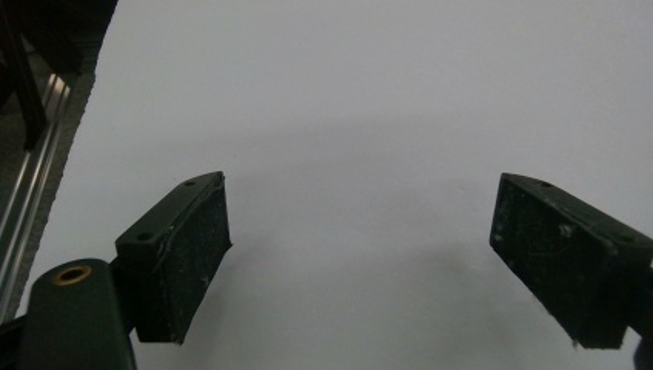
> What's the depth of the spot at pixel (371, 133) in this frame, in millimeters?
154 millimeters.
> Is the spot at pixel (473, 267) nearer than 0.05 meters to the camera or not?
No.
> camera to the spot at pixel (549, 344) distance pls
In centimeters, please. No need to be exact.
11 centimeters.
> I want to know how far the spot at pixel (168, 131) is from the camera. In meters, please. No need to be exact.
0.16 meters.
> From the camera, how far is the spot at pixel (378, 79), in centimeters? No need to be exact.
17 centimeters.
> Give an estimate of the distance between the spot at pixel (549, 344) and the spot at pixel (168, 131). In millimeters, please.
173 millimeters.
